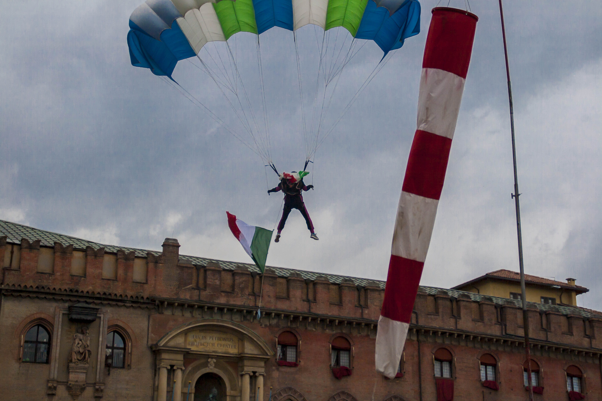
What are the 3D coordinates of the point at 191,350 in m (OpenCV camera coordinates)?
(-4.59, 6.25, 31.38)

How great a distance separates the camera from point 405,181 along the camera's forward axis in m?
10.6

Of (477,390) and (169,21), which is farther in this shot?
(477,390)

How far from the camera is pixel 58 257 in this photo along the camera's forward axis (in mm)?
30125

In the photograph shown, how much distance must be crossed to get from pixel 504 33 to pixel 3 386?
21.5m

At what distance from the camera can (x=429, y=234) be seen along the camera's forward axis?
10.7 m

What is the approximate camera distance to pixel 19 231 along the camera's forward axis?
106 feet

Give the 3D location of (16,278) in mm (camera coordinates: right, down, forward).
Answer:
(-11031, 3025, 29094)

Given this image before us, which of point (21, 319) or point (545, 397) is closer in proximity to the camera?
point (21, 319)

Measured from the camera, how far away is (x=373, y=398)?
26.1 m

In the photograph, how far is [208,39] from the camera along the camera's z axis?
25188 mm

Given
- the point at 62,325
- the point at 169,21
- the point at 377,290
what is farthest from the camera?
the point at 377,290

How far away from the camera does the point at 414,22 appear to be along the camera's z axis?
969 inches

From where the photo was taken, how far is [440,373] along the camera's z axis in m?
37.1

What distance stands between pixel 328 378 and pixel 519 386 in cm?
1133

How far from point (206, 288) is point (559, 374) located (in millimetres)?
20292

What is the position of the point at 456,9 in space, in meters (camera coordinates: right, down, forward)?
(2.23, -2.75, 10.77)

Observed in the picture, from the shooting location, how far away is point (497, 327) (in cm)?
3925

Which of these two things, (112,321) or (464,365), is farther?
(464,365)

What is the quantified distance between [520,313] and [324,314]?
12199mm

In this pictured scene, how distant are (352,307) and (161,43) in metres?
16.4

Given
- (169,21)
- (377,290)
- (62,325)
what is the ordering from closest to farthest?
1. (169,21)
2. (62,325)
3. (377,290)

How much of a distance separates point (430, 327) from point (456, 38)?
91.5ft
